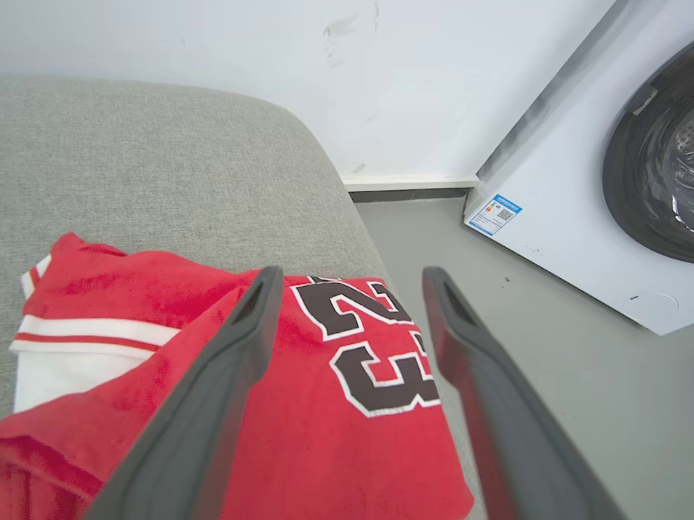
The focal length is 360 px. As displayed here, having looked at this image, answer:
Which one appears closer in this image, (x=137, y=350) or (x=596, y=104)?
(x=137, y=350)

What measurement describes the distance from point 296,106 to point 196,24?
0.18 metres

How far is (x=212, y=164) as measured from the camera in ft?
0.89

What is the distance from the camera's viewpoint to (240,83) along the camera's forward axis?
492 millimetres

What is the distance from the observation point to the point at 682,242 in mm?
696

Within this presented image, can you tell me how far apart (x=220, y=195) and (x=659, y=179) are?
0.78 m

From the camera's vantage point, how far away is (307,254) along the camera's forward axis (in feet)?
0.83

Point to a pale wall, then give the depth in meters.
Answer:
(174, 35), 0.416 meters

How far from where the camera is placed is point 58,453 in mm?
104

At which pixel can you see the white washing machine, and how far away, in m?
(573, 216), 0.794 m

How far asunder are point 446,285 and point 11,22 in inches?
20.64

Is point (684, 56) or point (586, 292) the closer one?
point (684, 56)

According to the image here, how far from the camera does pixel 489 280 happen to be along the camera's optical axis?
2.859 feet

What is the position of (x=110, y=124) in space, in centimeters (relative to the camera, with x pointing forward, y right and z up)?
(26.0, -17.7, 10.2)

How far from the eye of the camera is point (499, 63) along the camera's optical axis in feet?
2.02

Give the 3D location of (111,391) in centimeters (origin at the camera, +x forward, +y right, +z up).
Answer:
(13.0, -8.8, -4.9)

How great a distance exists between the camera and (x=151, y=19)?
0.39 metres

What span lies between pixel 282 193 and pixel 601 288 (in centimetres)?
96.9

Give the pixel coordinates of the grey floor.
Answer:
(536,376)

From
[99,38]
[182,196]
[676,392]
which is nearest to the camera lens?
[182,196]
